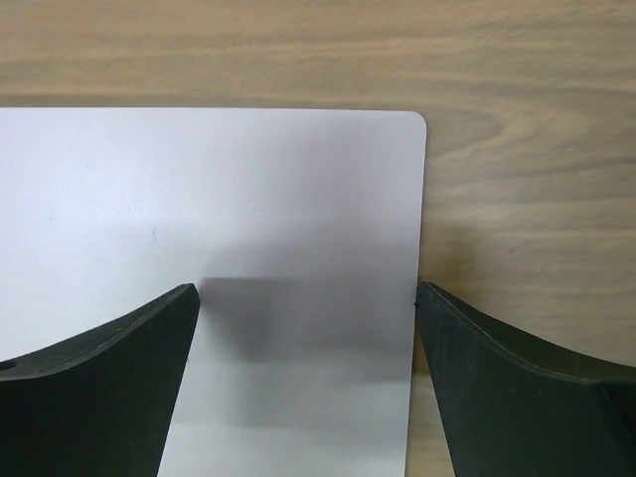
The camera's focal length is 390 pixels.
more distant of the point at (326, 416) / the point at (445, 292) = the point at (326, 416)
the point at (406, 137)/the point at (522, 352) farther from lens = the point at (406, 137)
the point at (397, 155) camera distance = 0.146 meters
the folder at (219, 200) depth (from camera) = 0.161 meters
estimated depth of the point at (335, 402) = 0.161 meters
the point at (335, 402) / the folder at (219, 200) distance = 0.097 meters
